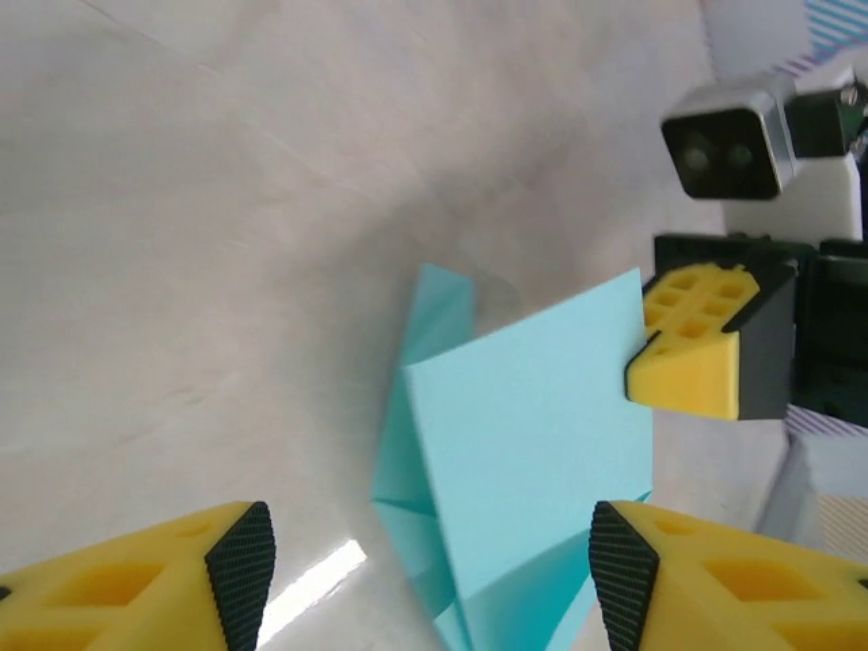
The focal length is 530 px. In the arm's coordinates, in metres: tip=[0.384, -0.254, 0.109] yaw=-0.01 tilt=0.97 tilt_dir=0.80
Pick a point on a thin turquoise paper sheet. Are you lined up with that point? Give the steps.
Thin turquoise paper sheet: at (513, 430)
Going straight down, the gripper lands at: (213, 488)
Error right in the picture ≈ 0.075 m
Error up in the picture ≈ 0.016 m
Picture right, in the arm's axes = (cos(yaw), sin(yaw)) = (cos(-0.01), sin(-0.01)) = (1.000, -0.010)
Picture up, in the arm's axes = (-sin(yaw), cos(yaw)) = (0.010, 1.000)
Move = error right × picture right + error up × picture up = 0.075 × (1.000, -0.010) + 0.016 × (0.010, 1.000) = (0.075, 0.015) m
Target = tip + move = (0.384, -0.254) + (0.075, 0.015) = (0.459, -0.239) m
Distance to move = √(0.075² + 0.015²) = 0.076 m
Lined up (within 0.02 m)? 0.076 ≥ 0.02, so no
